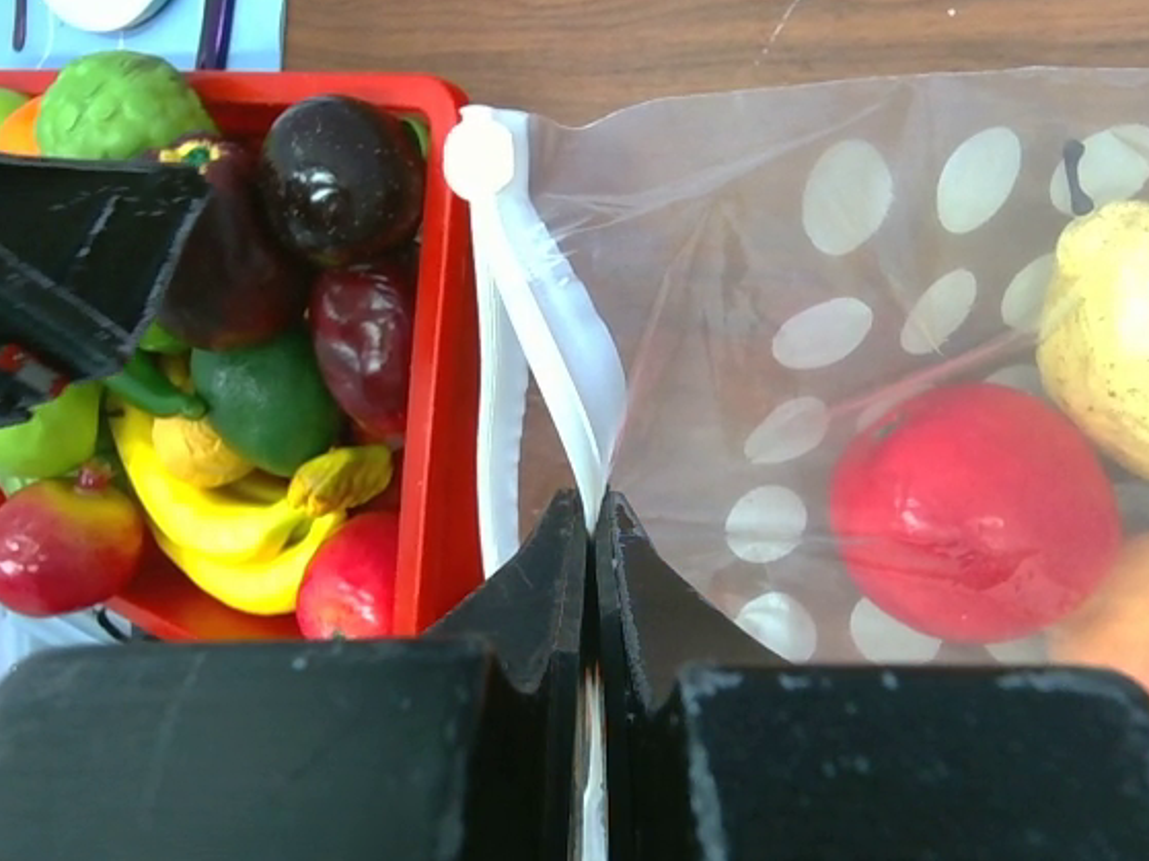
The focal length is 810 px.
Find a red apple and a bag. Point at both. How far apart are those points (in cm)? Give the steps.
Red apple: pixel (64, 541), depth ≈ 41.7 cm
Bag: pixel (893, 340), depth ≈ 29.4 cm
Gap in the image plane ≈ 39.8 cm
Depth gap = 41.7 − 29.4 = 12.3 cm
Straight-line distance = √(gap in the image plane² + depth gap²) = √(39.8² + 12.3²) = 41.7 cm
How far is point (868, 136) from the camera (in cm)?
29.5
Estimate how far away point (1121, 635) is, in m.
0.237
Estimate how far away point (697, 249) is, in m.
0.323
